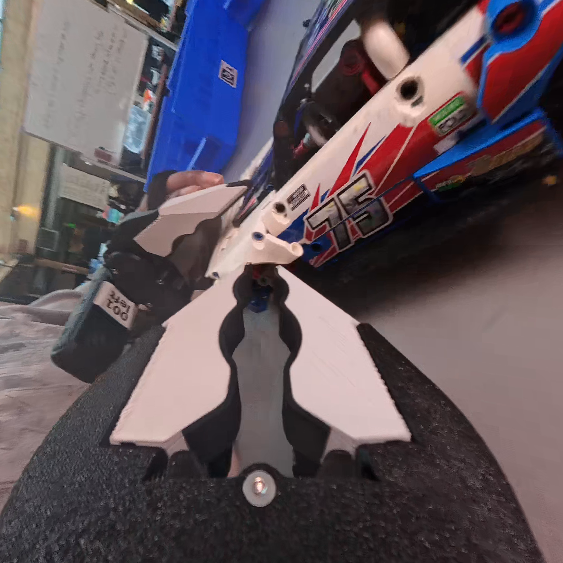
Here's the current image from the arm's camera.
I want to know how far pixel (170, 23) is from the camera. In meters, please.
4.644 m

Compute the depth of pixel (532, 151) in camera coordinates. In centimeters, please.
9.7 cm

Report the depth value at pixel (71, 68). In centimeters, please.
193.5 cm

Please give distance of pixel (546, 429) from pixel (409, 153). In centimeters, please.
10.1 cm

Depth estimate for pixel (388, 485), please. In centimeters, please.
5.5 cm

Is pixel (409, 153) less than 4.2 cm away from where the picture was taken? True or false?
false

